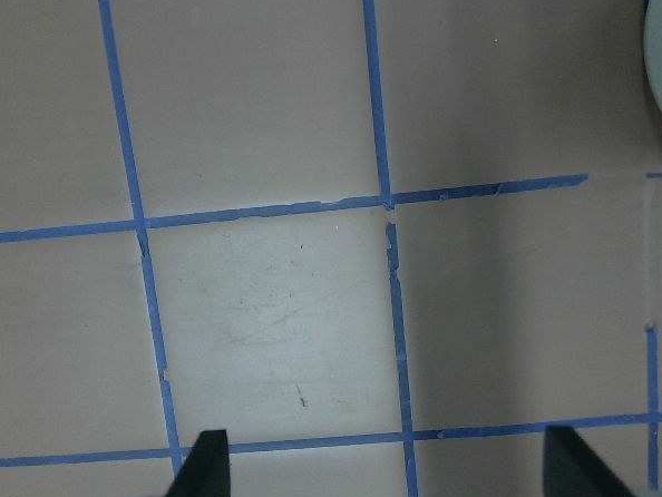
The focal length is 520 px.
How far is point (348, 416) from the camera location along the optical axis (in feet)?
1.708

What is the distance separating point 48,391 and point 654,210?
2.019ft

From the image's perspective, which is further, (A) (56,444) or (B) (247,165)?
(A) (56,444)

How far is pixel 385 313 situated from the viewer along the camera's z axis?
500 mm

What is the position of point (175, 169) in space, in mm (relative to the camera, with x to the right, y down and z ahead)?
(-144, -73, 490)

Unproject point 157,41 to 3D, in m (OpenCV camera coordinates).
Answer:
(-0.154, -0.184, 0.469)

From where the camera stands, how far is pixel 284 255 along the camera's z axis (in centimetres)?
49.7

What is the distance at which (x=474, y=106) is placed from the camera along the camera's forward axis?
459mm

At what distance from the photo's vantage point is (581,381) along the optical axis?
0.497m

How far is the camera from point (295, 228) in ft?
1.612

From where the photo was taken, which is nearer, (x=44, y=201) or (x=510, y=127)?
(x=510, y=127)

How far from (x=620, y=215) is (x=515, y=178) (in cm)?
10.2

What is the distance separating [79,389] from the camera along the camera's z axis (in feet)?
1.767

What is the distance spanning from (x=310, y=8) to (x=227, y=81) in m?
0.096

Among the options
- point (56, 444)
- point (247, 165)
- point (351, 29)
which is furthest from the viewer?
point (56, 444)

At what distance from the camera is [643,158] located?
455 millimetres

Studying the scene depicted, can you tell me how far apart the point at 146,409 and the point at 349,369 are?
212 mm

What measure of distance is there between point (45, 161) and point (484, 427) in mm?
494

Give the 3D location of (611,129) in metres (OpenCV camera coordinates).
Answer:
(0.248, -0.105, 0.453)

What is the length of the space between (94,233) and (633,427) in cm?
55.8

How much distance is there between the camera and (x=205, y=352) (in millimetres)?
520

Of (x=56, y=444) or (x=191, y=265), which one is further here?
(x=56, y=444)

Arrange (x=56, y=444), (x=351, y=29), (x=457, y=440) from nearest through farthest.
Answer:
(x=351, y=29) → (x=457, y=440) → (x=56, y=444)
